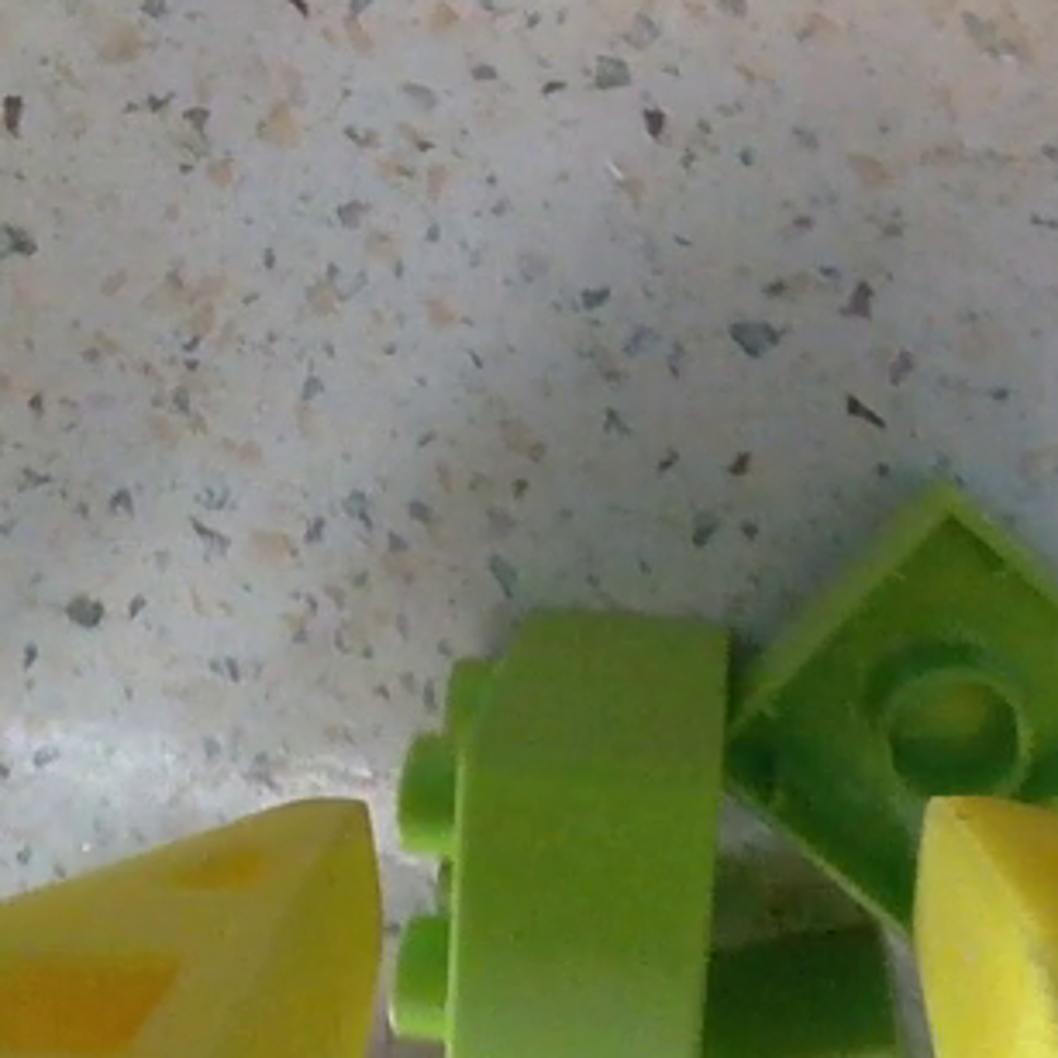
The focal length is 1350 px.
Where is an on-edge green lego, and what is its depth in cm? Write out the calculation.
Pixel: (563, 794)
Edges: (447, 869), (711, 888)
Apparent span = sqrt((711 - 447)**2 + (888 - 869)**2) = 265 px
True span ~ 2.0 cm
Depth = focal length * true span / apparent span = 1350 * 2.0 / 265 = 10.2 cm
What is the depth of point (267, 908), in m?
0.073
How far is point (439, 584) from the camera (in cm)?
12.9
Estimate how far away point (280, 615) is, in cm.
13.1
